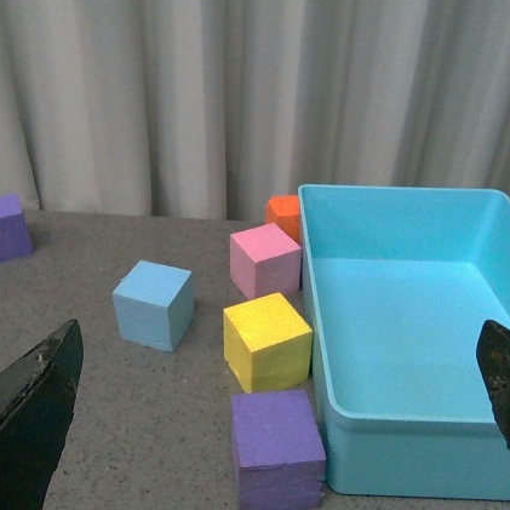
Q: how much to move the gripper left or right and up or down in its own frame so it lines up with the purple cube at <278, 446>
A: Shift 2.3 centimetres right and 21.8 centimetres down.
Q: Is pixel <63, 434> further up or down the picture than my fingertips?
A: Pixel <63, 434> is further down in the picture.
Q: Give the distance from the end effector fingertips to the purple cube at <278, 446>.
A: It's 25.3 centimetres.
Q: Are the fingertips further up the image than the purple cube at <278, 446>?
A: Yes.
